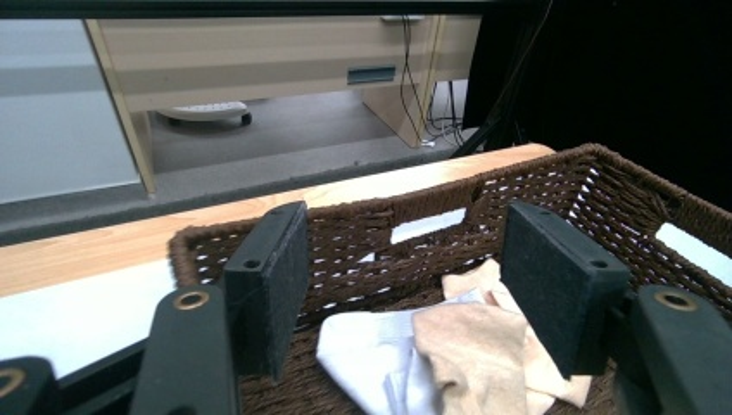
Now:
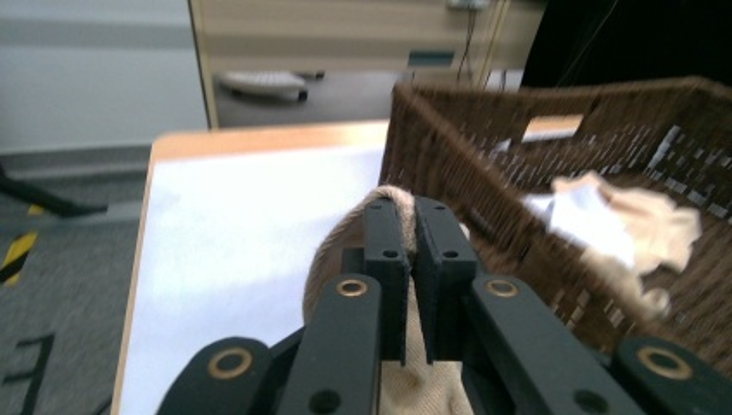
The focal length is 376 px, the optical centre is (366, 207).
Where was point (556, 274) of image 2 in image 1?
out of view
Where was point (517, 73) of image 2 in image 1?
[462, 83]
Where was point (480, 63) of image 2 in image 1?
[424, 73]
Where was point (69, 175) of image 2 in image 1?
out of view
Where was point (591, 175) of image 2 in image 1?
[488, 264]
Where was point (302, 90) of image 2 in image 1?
[245, 114]
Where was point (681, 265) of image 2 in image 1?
[579, 401]
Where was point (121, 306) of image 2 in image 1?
hidden
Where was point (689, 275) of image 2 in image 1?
[587, 412]
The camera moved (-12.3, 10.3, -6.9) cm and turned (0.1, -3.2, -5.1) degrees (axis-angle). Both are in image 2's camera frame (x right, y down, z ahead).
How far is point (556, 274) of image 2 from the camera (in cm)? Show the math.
Match in image 1: out of view, so can't triangulate
Depth by eye ≈ 17.0 cm
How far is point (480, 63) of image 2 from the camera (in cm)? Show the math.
Match in image 1: (424, 73)
Lens distortion: small
With the camera's turn undone = (424, 73) rotated by (-0.1, 3.2, 5.1) degrees = (457, 79)
Disparity in x = 457 - 480 = -23 px
Pixels from centre = 457 - 366 = 91 px
Depth = (focal length * move right - pixels from centre * move ahead) / disparity = (376 * (-12.3) - 91 * (-6.9)) / (-23) = (-4624.8 - (-627.9)) / (-23) = -3996.9 / (-23) = 173.8 cm
